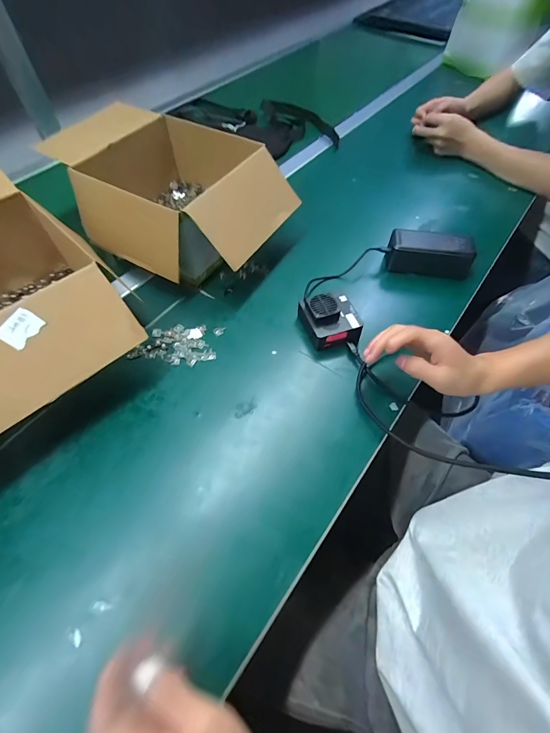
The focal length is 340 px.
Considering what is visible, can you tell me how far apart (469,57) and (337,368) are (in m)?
1.328

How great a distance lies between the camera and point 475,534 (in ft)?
1.219

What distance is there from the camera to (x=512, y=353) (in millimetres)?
402

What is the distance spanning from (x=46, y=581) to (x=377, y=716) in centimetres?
41.0

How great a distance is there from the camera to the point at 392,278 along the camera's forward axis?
0.584 meters

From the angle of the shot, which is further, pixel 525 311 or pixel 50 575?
pixel 525 311

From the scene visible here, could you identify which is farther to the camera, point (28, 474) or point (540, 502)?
point (28, 474)

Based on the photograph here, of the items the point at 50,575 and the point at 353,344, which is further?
the point at 353,344

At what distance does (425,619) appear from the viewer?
1.245ft

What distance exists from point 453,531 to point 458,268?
398 millimetres

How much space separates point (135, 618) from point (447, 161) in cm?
98.3

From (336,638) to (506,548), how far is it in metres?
0.255

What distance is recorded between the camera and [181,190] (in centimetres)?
68.6

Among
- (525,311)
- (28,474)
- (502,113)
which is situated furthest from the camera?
(502,113)

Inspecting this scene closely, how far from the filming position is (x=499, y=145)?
70.8cm

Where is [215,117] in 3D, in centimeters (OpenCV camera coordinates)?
(-15.6, -65.1, 89.1)

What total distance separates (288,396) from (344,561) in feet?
0.976

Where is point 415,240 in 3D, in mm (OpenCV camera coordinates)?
(227, -203, 549)

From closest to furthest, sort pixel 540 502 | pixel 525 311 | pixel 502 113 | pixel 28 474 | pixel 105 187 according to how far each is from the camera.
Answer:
pixel 540 502
pixel 28 474
pixel 105 187
pixel 525 311
pixel 502 113

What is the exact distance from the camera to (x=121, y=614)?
333mm

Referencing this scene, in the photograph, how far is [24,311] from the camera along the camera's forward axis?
1.203ft

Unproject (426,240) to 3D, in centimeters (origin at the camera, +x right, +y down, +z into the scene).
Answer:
(24.5, -20.3, 55.0)

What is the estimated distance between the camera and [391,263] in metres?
0.573
